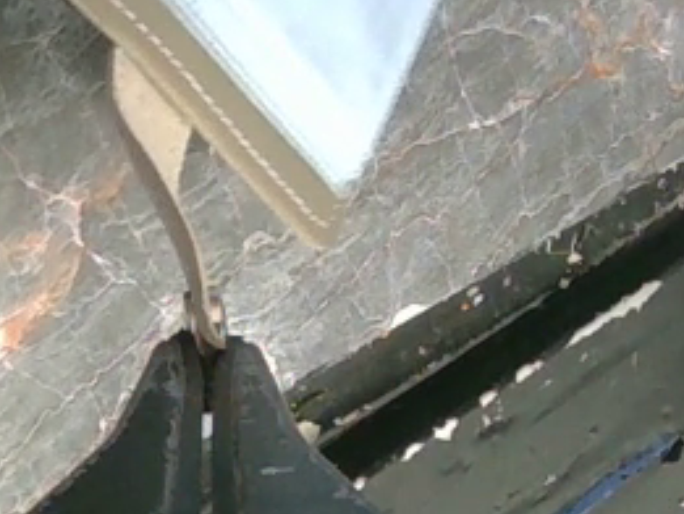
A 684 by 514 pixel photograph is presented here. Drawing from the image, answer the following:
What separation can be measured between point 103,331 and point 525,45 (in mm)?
127

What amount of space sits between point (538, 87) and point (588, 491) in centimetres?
13.7

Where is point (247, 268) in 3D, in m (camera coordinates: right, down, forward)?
(-0.020, 0.002, 0.236)

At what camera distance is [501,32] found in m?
0.27

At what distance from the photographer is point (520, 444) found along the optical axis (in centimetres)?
32.6

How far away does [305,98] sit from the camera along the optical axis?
0.20 metres

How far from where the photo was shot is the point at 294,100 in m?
0.20

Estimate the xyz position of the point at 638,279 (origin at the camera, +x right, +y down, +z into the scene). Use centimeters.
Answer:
(8.7, 0.6, 35.1)

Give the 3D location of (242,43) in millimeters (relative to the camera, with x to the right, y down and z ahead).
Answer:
(-17, -35, 184)

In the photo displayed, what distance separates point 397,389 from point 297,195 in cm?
11.1

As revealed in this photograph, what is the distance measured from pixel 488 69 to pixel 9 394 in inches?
5.33

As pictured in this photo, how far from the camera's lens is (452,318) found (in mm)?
305

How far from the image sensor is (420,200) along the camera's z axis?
0.27 m

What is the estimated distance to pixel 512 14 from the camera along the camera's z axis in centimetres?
27.1

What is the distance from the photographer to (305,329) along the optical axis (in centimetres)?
25.3

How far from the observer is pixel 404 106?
0.835ft
